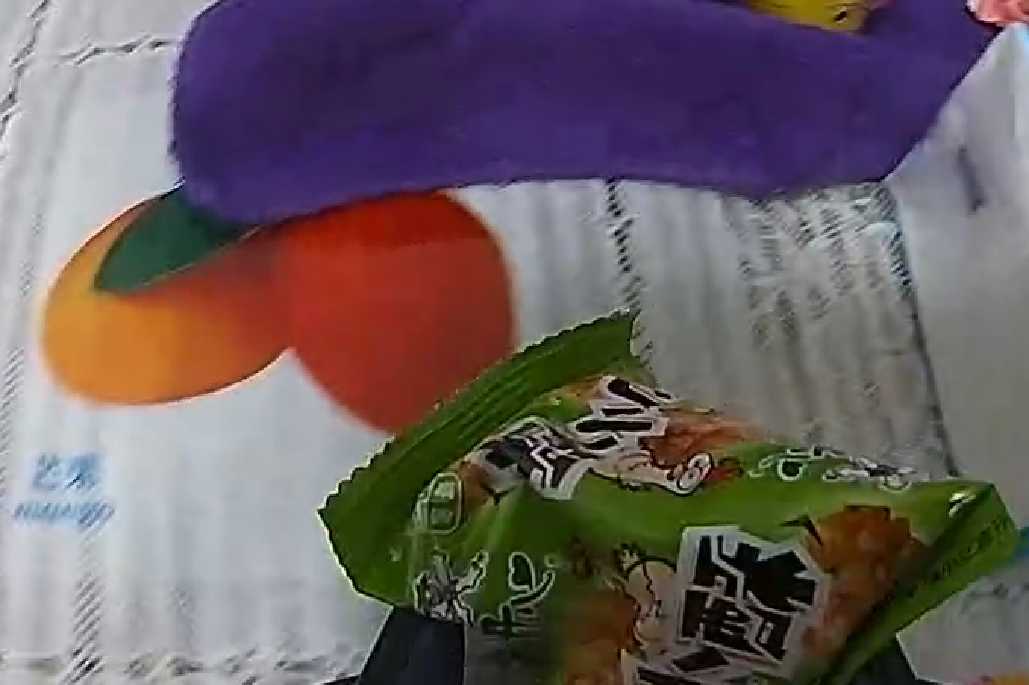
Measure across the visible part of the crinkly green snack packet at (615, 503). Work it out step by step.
Actual size ≈ 5.8 cm
Endpoints: (445, 402), (874, 658)
Size in pixels = √((874 - 445)² + (658 - 402)²) = 500 px
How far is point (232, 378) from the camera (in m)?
0.141
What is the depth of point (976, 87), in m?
0.172
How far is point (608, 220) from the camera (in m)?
0.179
